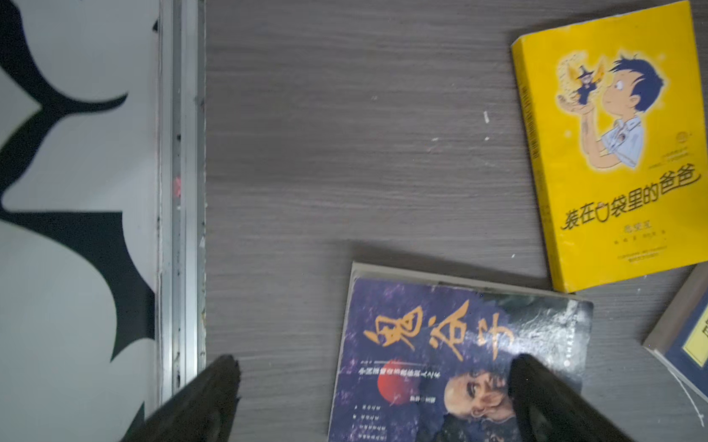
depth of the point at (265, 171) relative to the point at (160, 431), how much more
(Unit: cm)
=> 17.7 cm
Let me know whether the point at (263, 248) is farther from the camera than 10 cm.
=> yes
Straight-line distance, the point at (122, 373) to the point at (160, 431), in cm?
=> 26.3 cm
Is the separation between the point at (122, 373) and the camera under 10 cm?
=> no
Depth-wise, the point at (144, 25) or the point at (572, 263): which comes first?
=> the point at (572, 263)
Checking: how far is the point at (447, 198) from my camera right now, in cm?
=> 24.7 cm
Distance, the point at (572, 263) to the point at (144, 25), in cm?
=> 43.9 cm
